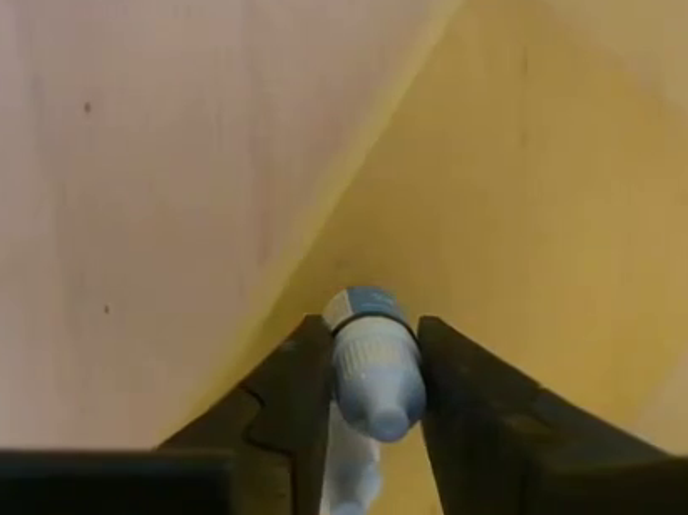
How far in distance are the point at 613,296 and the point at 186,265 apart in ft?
0.357

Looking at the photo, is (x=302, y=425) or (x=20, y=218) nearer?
(x=302, y=425)

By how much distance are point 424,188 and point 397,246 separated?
0.050 ft

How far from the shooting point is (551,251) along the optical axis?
138 mm

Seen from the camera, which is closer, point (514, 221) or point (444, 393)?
point (444, 393)

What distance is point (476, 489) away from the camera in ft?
0.242

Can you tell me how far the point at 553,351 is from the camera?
5.67 inches

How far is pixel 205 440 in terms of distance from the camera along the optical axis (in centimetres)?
6.0

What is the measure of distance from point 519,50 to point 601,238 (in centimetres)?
5.1

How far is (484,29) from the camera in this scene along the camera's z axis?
0.125 meters

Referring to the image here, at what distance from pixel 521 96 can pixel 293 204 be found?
59 mm

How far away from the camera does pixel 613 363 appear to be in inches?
5.80

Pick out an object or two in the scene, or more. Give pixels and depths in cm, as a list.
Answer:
- yellow tray (568, 251): 13.9 cm
- whitish dropper bottle (370, 367): 9.1 cm

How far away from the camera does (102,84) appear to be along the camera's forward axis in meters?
0.115

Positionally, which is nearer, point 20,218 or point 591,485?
point 591,485

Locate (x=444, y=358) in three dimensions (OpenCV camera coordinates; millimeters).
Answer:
(16, 16, 87)

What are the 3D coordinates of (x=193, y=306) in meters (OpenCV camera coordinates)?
(-0.036, 0.012, 0.128)

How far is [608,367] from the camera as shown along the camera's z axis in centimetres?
14.7
